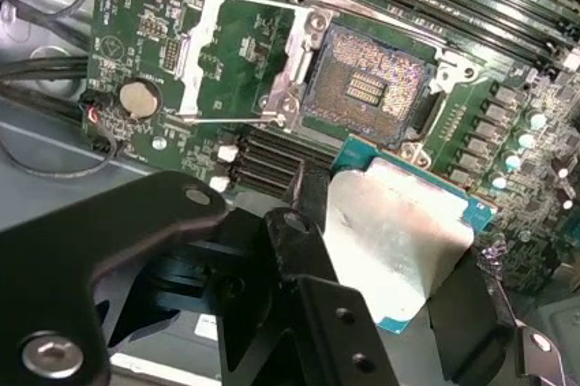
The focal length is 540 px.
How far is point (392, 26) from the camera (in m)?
0.27
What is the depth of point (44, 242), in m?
0.08
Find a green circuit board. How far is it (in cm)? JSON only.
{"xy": [532, 8], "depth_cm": 26.3}
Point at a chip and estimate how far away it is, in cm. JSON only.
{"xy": [369, 86], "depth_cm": 28.8}
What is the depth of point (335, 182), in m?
0.14
